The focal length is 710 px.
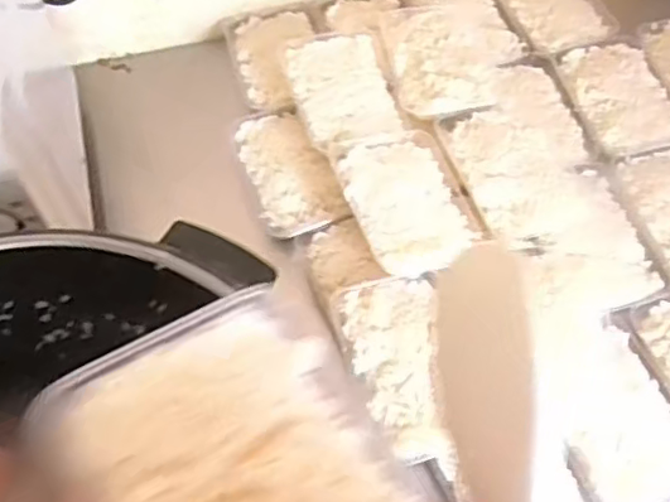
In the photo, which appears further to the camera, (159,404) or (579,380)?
(579,380)

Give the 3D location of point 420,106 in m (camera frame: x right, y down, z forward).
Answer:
(0.092, -0.155, 0.762)

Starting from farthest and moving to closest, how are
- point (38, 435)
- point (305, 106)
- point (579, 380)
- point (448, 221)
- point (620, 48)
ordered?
point (620, 48) > point (305, 106) > point (448, 221) > point (579, 380) > point (38, 435)

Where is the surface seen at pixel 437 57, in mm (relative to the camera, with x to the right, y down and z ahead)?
(114, -216, 790)

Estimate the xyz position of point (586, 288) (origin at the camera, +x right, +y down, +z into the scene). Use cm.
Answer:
(23.2, 3.4, 65.4)

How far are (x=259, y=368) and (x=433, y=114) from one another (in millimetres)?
525

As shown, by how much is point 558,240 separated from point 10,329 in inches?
19.63

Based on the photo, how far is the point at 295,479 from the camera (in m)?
0.272

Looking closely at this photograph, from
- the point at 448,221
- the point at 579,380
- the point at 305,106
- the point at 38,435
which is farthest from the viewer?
the point at 305,106

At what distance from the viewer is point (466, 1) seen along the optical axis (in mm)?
888

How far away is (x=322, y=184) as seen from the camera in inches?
29.21

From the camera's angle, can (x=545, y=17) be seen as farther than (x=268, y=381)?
Yes

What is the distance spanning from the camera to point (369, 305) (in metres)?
0.630

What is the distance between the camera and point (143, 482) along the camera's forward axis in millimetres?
256

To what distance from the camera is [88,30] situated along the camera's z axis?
33.59 inches

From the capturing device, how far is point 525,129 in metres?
0.749

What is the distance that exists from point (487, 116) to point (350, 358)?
1.031 feet

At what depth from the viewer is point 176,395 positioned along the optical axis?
10.77 inches

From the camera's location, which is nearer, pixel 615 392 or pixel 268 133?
pixel 615 392

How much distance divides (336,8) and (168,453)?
2.386ft

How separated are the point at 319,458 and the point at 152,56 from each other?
0.718 metres

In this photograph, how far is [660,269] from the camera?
27.49 inches

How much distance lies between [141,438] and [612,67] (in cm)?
75.2
